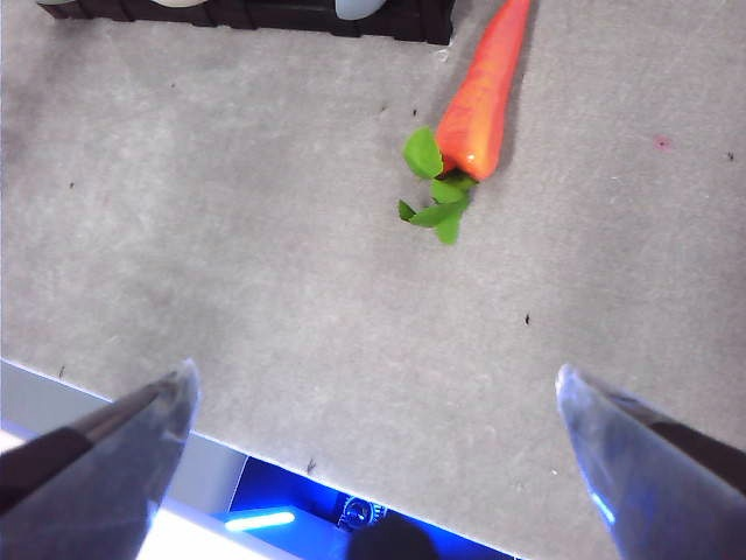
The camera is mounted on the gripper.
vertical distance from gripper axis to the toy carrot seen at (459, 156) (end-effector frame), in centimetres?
Up 2.6 cm

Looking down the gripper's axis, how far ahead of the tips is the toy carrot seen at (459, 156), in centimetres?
20.6 cm

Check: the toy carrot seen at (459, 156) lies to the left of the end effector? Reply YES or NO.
NO

